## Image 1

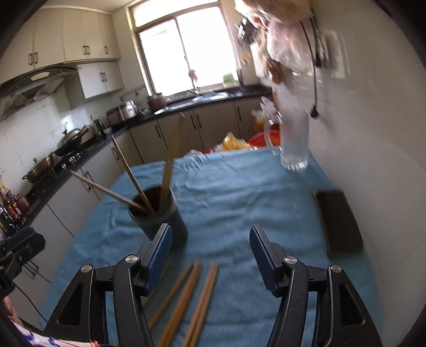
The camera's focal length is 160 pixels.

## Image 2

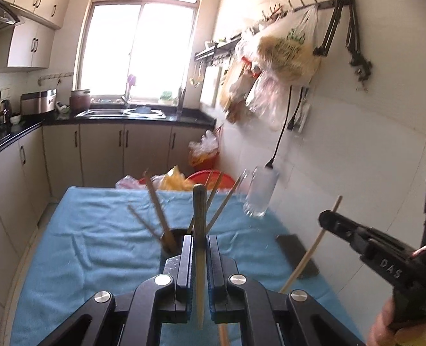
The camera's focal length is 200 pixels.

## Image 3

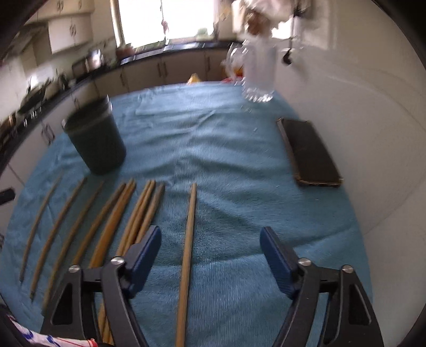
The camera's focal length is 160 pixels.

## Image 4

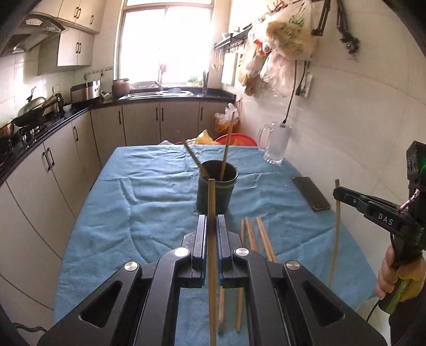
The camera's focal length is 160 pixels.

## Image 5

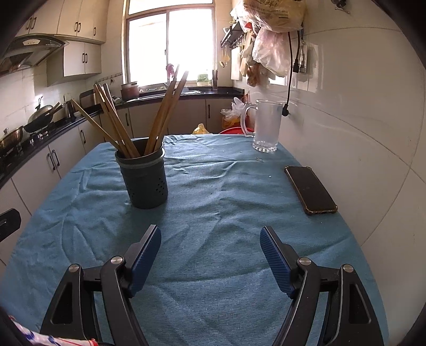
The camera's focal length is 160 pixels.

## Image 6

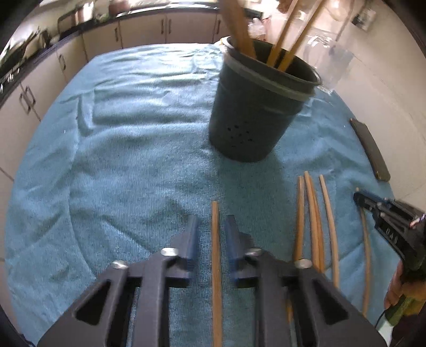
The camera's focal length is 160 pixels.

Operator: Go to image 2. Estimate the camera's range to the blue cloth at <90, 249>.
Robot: It's 35.0 cm away.
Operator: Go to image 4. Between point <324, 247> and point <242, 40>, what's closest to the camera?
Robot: I'd say point <324, 247>.
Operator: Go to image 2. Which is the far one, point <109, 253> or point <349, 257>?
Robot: The farther one is point <349, 257>.
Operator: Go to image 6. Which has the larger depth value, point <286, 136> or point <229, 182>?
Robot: That would be point <286, 136>.
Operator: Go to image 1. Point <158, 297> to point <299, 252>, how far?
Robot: About 24.1 cm apart.
